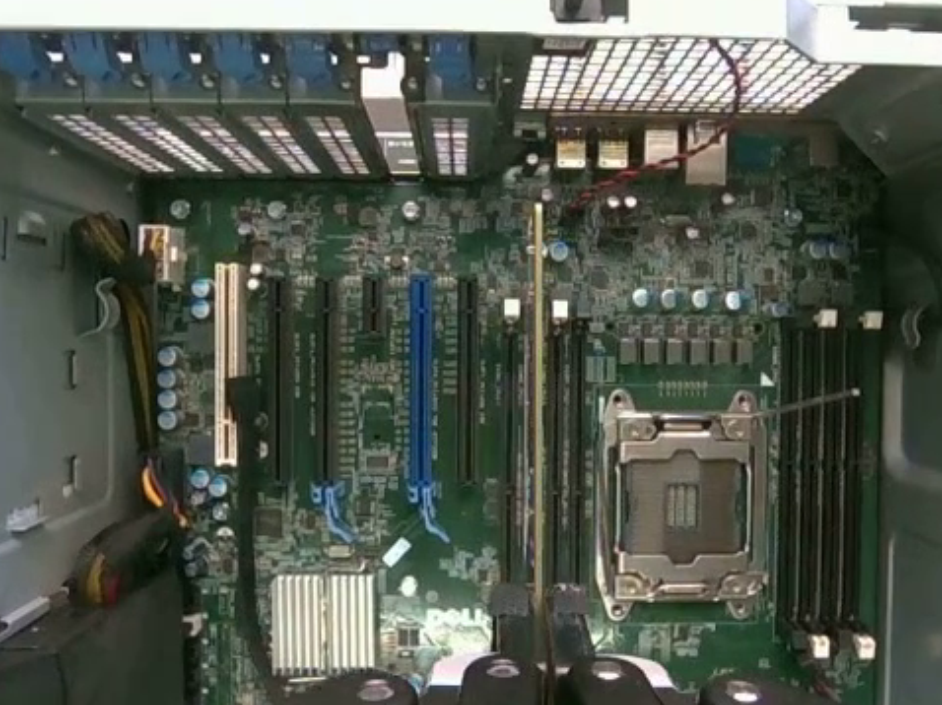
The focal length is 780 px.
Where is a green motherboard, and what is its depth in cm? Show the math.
Position in the image: (383, 298)
Edge pixels: (165, 438), (877, 417)
Span in the image = sqrt((877 - 165)^2 + (438 - 417)^2) = 712 px
True span ≈ 31.7 cm
Depth = focal length * true span / span in the image = 780 * 31.7 / 712 = 34.7 cm
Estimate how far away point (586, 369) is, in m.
0.34
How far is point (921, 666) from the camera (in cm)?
32.2
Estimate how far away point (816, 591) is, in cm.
34.7
